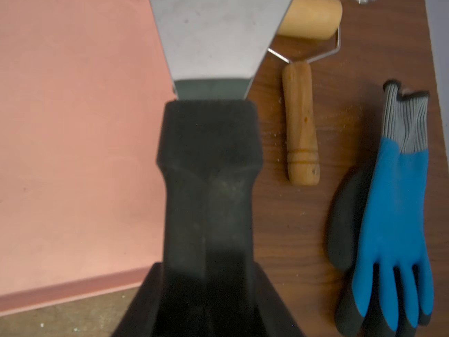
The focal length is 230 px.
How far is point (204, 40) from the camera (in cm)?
6.4
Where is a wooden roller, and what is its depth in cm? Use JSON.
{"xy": [300, 122], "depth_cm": 24.5}
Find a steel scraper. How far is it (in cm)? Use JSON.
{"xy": [219, 25], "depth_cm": 6.1}
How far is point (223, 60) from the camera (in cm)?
6.7
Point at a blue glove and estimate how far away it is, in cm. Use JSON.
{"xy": [390, 222], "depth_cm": 24.9}
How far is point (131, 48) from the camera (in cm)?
24.2
